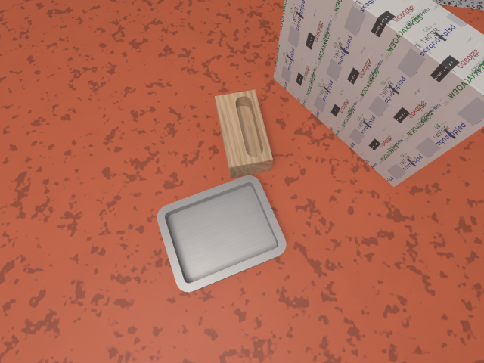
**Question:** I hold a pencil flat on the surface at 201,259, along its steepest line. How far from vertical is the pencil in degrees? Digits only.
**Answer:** 90

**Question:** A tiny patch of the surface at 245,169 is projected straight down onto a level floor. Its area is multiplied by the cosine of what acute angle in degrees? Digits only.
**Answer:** 90

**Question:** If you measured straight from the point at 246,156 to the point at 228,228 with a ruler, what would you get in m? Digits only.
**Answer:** 0.072

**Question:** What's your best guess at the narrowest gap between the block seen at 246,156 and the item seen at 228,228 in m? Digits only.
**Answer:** 0.005

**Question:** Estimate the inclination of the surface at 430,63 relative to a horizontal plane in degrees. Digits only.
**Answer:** 90

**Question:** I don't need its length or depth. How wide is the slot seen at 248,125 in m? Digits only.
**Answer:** 0.017

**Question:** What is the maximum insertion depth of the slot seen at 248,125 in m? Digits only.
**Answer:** 0.017

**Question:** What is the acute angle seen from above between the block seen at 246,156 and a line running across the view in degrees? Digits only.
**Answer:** 79

